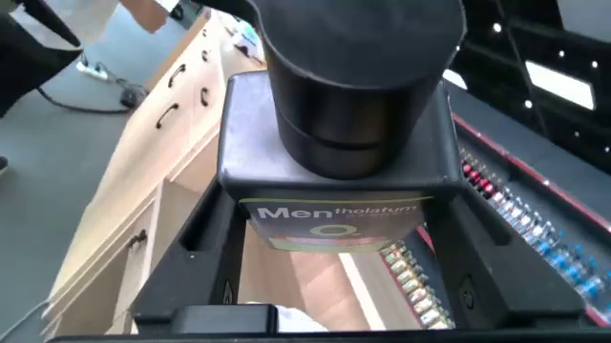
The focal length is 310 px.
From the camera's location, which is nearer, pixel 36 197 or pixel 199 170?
pixel 199 170

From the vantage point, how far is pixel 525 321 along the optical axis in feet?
0.208

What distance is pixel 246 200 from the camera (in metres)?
0.085

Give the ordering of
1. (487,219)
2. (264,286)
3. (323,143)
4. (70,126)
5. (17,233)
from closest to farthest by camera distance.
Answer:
1. (323,143)
2. (487,219)
3. (264,286)
4. (17,233)
5. (70,126)

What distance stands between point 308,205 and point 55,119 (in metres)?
1.893

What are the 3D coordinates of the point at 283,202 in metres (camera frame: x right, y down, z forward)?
(-0.005, 0.009, 0.086)

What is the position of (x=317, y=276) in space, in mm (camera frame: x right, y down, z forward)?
(45, 301, 870)

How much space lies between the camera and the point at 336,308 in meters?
0.770

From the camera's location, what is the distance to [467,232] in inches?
3.20

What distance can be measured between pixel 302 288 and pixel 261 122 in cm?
88.0

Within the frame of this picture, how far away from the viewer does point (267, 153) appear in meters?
0.080

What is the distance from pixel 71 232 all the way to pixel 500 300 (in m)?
1.548

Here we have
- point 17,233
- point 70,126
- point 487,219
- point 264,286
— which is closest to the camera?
point 487,219

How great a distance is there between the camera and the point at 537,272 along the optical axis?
70 millimetres

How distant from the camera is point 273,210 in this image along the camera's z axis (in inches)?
3.62

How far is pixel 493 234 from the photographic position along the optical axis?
3.20 inches

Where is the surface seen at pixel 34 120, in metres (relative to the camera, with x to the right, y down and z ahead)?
(-1.254, -0.235, 1.446)

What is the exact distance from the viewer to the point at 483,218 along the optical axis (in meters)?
0.085

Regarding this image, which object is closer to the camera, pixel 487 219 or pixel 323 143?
pixel 323 143

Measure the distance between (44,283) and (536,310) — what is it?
4.604 ft

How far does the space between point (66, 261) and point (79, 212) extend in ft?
0.858

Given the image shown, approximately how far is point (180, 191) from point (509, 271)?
840 millimetres
